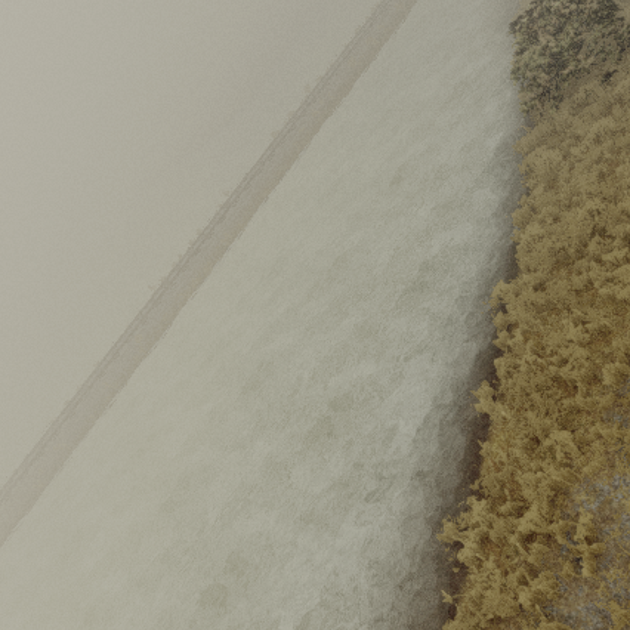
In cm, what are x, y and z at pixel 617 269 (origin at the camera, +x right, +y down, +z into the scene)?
(622, -92, 970)

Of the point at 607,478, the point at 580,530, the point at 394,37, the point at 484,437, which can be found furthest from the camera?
the point at 394,37

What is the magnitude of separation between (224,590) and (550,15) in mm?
18164

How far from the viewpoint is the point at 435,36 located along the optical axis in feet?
91.1

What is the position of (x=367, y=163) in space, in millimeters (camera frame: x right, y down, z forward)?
(2597, -7448, 23548)

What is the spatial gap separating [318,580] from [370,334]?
7.10 metres

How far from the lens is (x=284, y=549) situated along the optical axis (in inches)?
469

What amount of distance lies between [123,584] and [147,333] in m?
15.7

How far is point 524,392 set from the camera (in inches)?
363

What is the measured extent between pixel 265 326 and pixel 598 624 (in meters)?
15.8

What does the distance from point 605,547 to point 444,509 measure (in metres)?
3.00

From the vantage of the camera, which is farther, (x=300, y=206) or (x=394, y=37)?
(x=394, y=37)

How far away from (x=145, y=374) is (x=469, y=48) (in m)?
24.3

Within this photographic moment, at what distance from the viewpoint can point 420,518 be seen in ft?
31.5

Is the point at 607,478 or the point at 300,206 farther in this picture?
the point at 300,206

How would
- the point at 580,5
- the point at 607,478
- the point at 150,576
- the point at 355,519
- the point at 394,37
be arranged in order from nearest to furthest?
the point at 607,478
the point at 355,519
the point at 580,5
the point at 150,576
the point at 394,37

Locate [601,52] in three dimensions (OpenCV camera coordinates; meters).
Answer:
(8.05, -7.37, 13.46)

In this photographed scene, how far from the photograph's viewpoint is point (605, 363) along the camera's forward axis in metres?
8.81

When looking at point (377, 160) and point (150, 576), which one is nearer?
point (150, 576)

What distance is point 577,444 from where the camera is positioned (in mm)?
8051

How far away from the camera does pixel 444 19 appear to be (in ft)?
93.3
